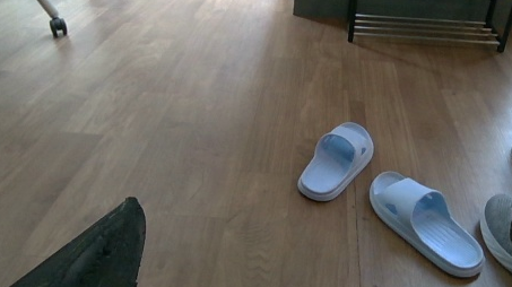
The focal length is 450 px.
Estimate the actual length of the sandals.
Options: 9 in | 14 in
Answer: 9 in
Need depth of the sandals from the camera.
Options: 53 in | 8 in | 28 in | 15 in
Answer: 28 in
How far does the castor lie from the point of view of this shot?
Options: 11 in | 19 in | 34 in | 59 in
Answer: 59 in
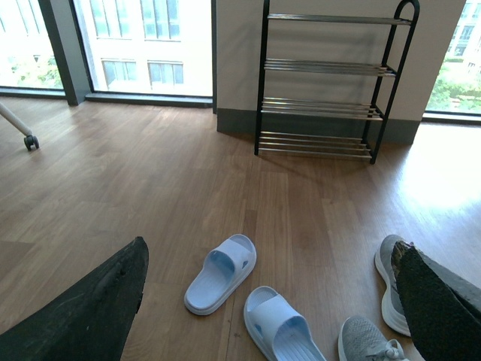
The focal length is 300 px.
Estimate the actual length of the slides.
Options: 9 in | 17 in
Answer: 9 in
Need depth of the caster wheel from the camera.
Options: 51 in | 80 in | 126 in
Answer: 51 in
How far does the slides lie from the point of view of this shot?
Options: 115 in | 71 in | 43 in | 27 in
Answer: 27 in
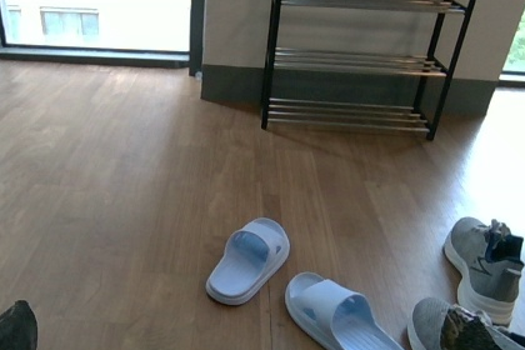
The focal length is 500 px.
Need depth of the slides from the camera.
Options: 34 in | 20 in
Answer: 34 in
